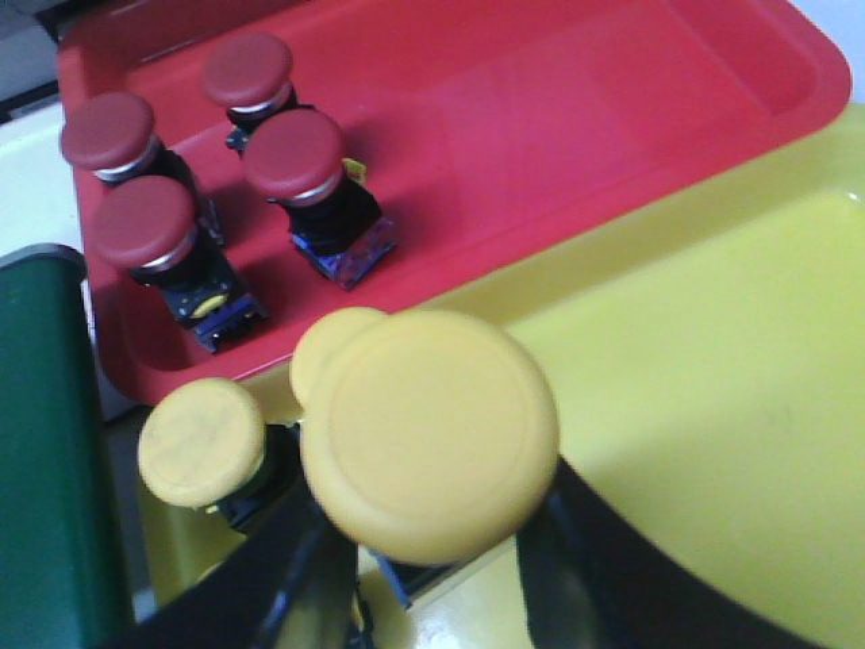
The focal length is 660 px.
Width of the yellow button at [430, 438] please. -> 33 mm
